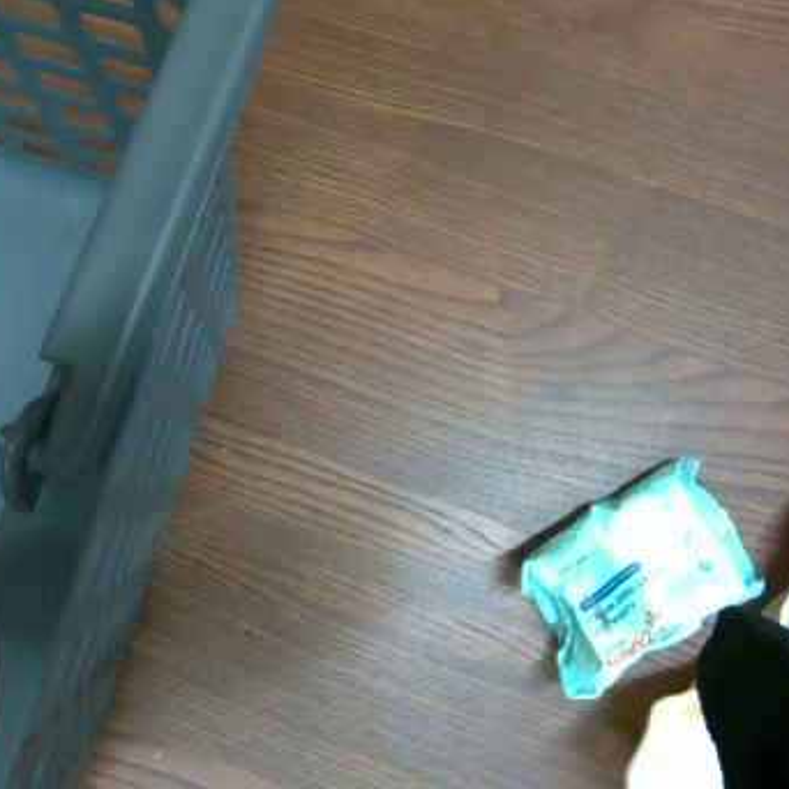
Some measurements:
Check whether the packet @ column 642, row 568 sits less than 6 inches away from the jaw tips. nope
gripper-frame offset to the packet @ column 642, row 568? right 5.9 inches; down 6.9 inches; forward 8.6 inches
